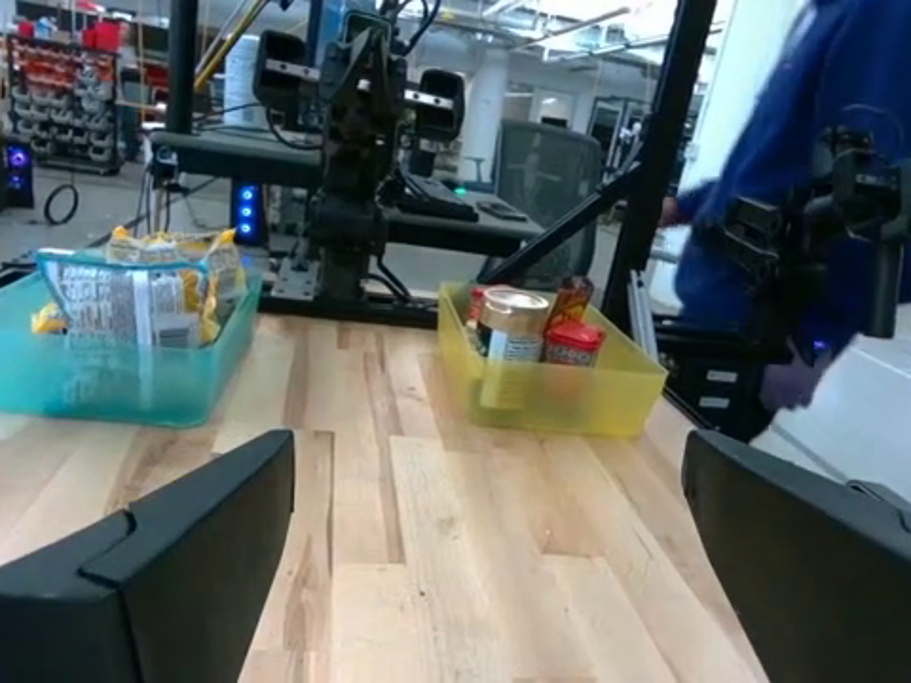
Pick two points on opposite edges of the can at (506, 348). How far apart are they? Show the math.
Real size: about 5.1 cm
Endpoints: (481, 344), (539, 355)
Size in pixels = sqrt((539 - 481)^2 + (355 - 344)^2) = 59 px
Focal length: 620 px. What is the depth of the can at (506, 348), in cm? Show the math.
Depth = focal length * real size / size in pixels = 620 * 5.1 / 59 = 53.6 cm
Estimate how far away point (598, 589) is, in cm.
36.9
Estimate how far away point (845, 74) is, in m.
0.777
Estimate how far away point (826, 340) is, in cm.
84.1
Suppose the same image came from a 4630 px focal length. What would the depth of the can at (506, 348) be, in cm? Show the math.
Depth = focal length * real size / size in pixels = 4630 * 5.1 / 59 = 400.2 cm
